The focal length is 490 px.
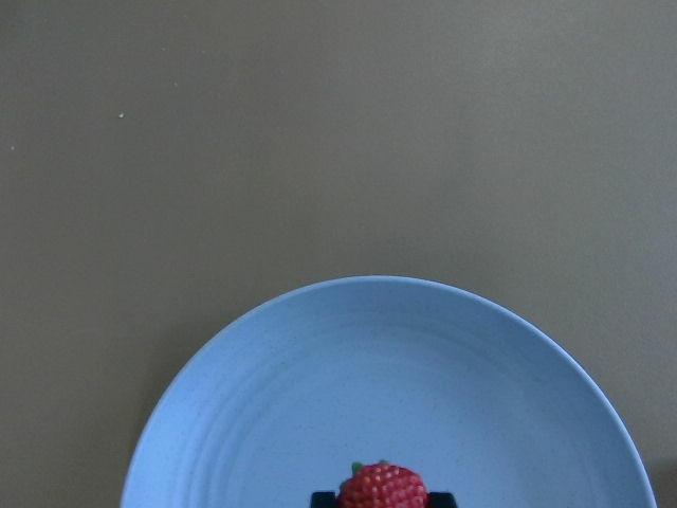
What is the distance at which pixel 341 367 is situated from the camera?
0.778 feet

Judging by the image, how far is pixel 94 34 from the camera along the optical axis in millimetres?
286

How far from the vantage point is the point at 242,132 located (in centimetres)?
26.8

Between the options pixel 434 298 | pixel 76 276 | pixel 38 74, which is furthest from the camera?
pixel 38 74

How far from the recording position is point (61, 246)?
267 mm

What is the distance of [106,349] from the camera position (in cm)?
25.5

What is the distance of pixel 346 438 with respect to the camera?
0.766 feet

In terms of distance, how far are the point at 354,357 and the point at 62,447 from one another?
157mm

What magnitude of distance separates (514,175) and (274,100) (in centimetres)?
13.4

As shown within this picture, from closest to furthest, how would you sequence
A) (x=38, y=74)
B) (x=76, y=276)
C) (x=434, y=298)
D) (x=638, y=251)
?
1. (x=434, y=298)
2. (x=638, y=251)
3. (x=76, y=276)
4. (x=38, y=74)

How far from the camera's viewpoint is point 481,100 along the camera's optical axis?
0.848ft

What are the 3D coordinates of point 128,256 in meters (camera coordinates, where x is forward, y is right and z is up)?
(0.262, -0.113, -0.002)

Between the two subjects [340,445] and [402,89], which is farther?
[402,89]

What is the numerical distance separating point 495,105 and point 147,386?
0.232m

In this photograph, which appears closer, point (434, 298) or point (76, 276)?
point (434, 298)

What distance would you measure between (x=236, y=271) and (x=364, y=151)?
0.092 m

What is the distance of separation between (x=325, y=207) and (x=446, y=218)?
63 mm

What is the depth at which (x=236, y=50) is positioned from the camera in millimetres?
276

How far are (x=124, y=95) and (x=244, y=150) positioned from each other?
0.079 metres

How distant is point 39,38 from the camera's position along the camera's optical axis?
0.947ft

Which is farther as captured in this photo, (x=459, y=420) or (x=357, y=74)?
(x=357, y=74)

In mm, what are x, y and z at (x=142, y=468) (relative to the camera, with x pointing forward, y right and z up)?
(211, -85, -93)

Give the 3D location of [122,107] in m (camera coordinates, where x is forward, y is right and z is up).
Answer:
(0.277, -0.123, 0.082)
